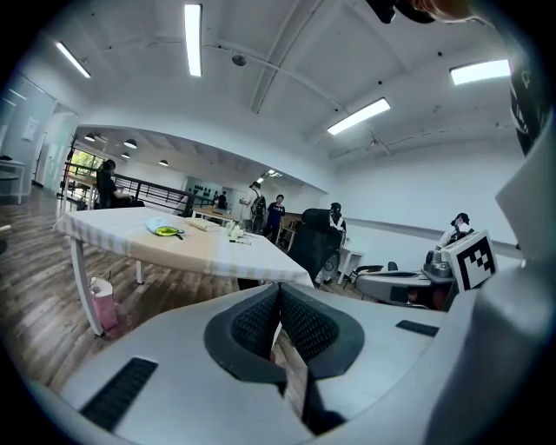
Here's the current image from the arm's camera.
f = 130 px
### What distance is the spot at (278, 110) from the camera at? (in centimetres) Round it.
271 centimetres

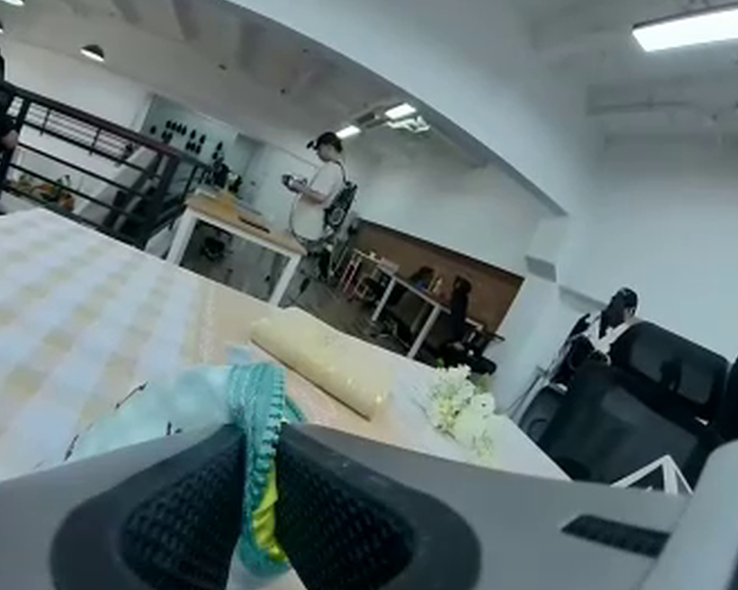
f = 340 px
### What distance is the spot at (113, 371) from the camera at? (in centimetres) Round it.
27 centimetres

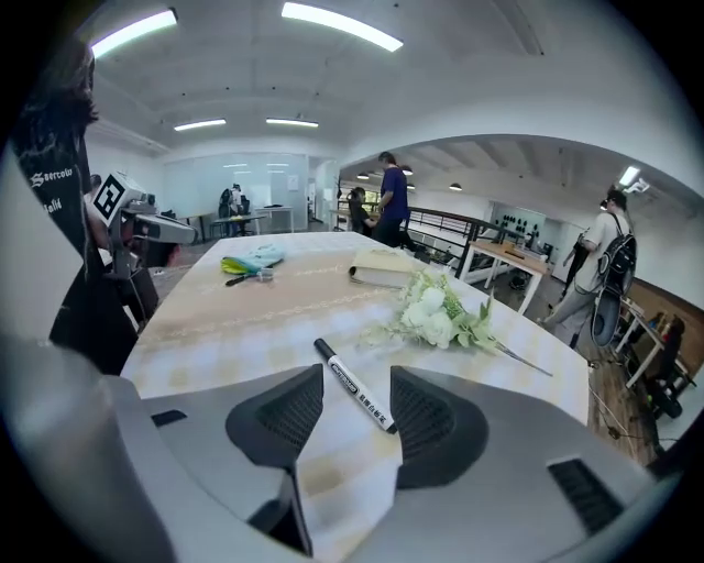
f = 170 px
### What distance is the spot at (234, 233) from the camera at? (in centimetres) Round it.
353 centimetres

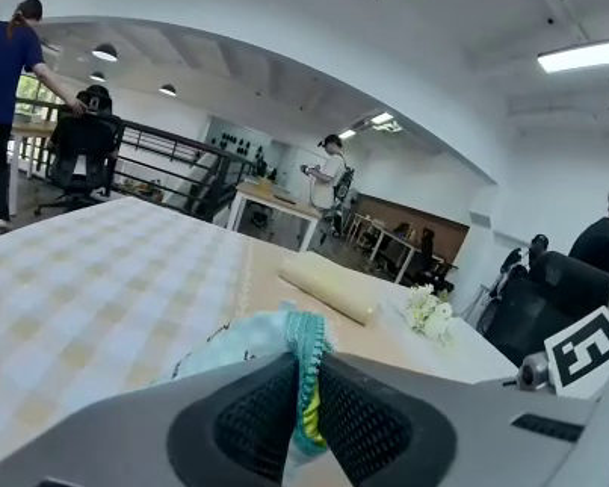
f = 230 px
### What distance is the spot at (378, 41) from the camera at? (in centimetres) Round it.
209 centimetres

